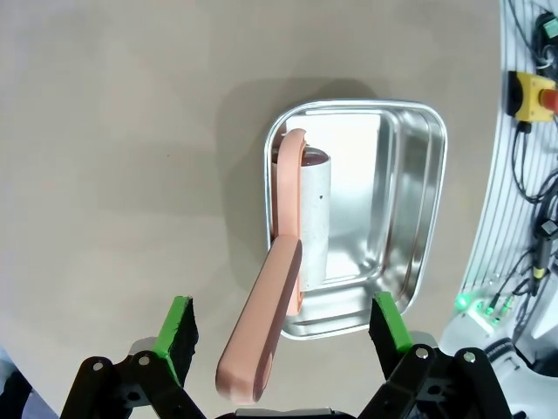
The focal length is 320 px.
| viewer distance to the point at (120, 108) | 20.0 cm. |
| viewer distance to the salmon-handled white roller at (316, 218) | 21.2 cm. |
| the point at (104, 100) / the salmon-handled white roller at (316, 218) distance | 17.3 cm. |
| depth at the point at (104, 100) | 19.4 cm. |
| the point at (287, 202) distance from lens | 18.6 cm. |
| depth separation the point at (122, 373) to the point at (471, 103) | 15.4 cm. |
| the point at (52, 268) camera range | 23.9 cm. |
